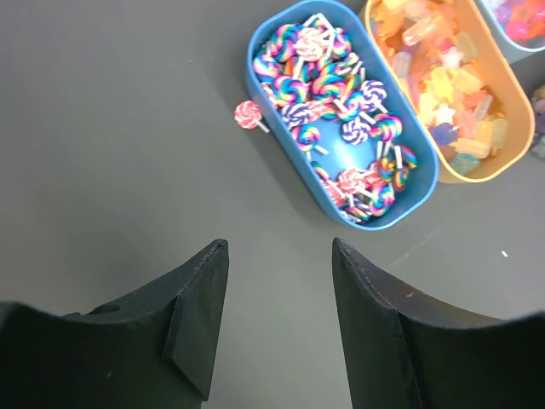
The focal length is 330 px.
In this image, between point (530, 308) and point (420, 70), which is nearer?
point (420, 70)

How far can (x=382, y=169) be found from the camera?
295 mm

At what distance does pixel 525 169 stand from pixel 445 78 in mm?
135

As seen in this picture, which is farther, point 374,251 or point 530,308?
point 530,308

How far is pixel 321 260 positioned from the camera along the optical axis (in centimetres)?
30.5

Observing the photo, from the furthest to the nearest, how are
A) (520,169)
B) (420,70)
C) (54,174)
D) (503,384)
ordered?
(520,169), (420,70), (54,174), (503,384)

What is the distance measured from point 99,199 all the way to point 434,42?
326 mm

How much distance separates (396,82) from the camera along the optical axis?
273 millimetres

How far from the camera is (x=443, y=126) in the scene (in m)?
0.309

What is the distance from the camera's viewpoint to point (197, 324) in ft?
0.316

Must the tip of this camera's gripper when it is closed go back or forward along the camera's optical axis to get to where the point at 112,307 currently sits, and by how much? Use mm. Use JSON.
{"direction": "back", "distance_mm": 73}

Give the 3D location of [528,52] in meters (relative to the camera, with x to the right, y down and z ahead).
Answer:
(0.227, -0.138, 0.297)

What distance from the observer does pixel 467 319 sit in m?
0.062

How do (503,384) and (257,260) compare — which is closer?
(503,384)

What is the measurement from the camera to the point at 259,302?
0.295 metres

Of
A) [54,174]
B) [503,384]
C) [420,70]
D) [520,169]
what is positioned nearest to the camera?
[503,384]

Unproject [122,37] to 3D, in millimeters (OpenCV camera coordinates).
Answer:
(-129, -140, 275)

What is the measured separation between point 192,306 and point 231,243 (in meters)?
0.201

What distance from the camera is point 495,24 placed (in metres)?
0.288

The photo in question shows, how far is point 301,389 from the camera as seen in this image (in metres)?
0.303

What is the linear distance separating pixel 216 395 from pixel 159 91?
267 mm

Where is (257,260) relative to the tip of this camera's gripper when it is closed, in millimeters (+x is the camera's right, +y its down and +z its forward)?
(-18, 30, 146)

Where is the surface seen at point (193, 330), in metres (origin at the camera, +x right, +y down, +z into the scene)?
(-0.023, 0.035, 0.093)

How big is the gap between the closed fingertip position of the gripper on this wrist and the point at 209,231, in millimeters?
150

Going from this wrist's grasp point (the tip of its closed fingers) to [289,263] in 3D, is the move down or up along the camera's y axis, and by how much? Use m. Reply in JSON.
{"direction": "down", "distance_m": 0.034}

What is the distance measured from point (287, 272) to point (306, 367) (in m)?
0.091

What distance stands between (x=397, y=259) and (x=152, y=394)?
28.6cm
